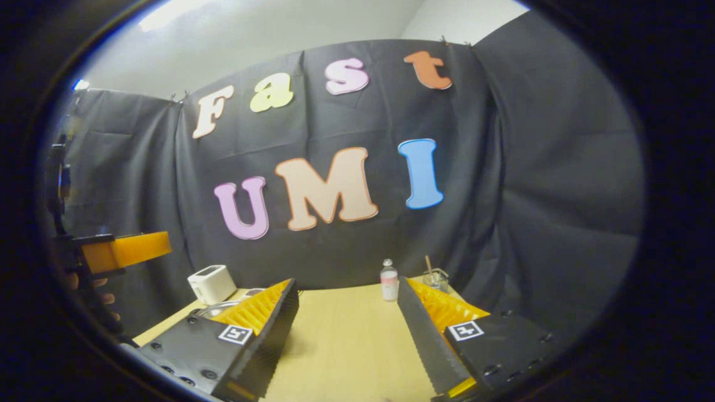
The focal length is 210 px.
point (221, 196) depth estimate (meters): 0.726
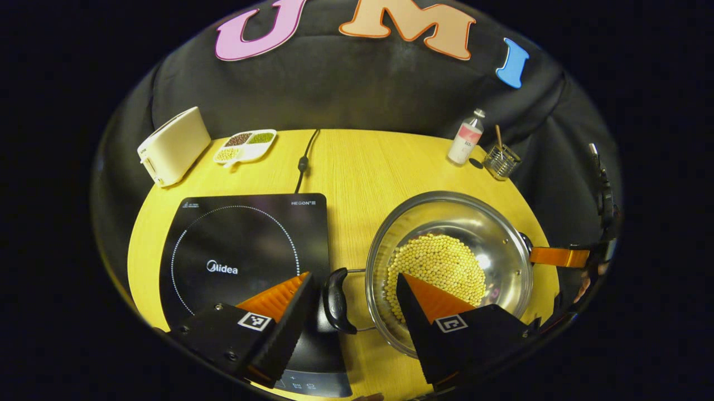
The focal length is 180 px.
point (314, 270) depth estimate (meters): 0.176
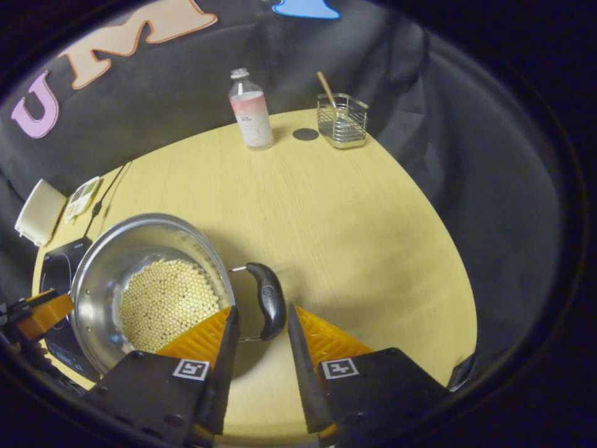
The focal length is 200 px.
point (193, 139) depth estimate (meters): 0.426
